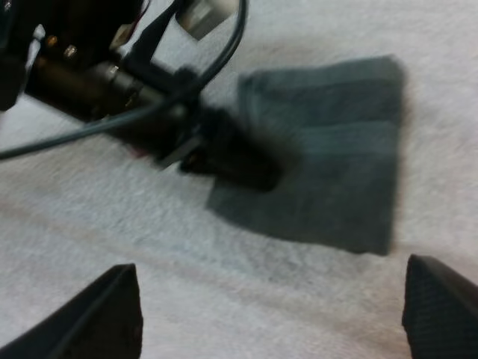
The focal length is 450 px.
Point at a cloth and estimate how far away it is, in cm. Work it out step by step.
Pixel: (327, 121)
Endpoints: (298, 241), (312, 69)
Size in pixels = √((312 - 298)² + (241 - 69)²) = 173 px
Actual size ≈ 15.2 cm
Depth = focal length · actual size / size in pixels = 450 · 15.2 / 173 = 39.5 cm
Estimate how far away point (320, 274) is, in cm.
35.3
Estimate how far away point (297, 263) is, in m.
0.360
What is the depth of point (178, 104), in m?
0.274
